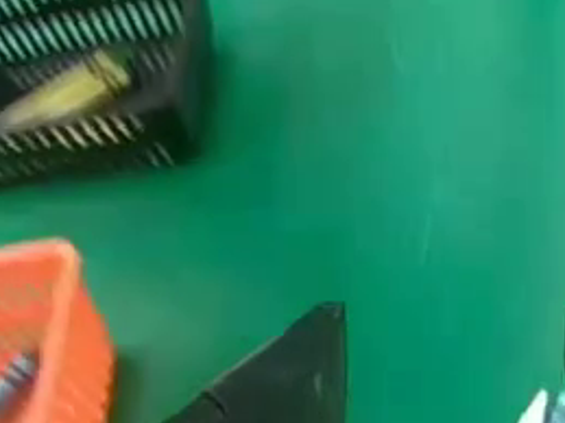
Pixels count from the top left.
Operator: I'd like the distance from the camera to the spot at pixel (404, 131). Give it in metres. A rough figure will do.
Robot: approximately 0.31 metres
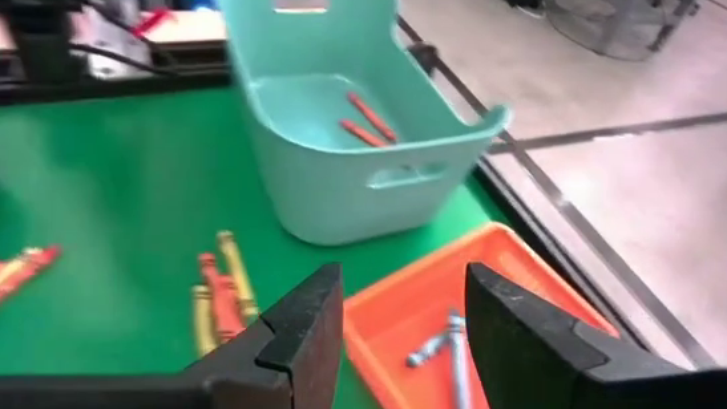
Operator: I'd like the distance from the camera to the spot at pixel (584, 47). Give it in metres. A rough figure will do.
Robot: approximately 2.89 metres
